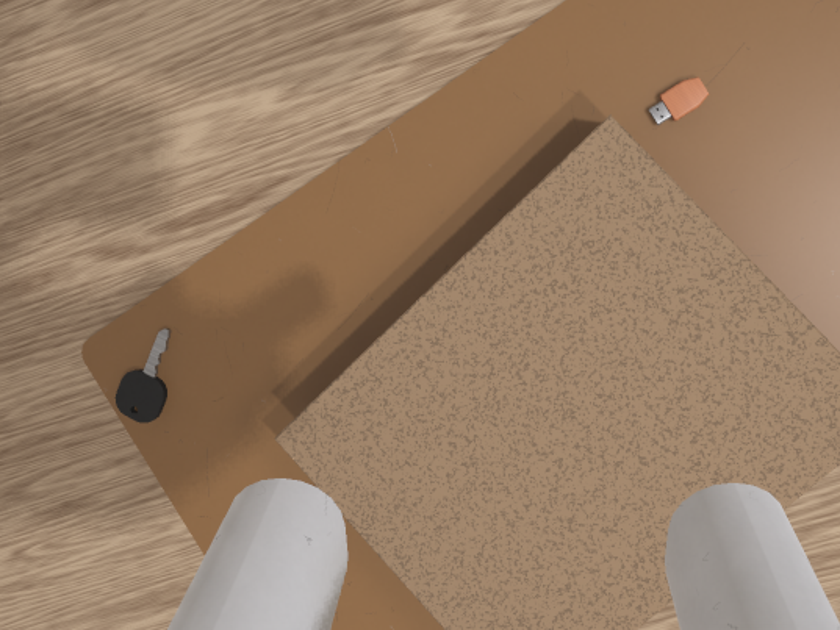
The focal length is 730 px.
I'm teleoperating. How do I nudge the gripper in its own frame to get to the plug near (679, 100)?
right by 7.3cm, up by 0.9cm and forward by 24.5cm
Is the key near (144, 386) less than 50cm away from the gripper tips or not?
yes
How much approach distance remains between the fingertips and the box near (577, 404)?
18.4cm
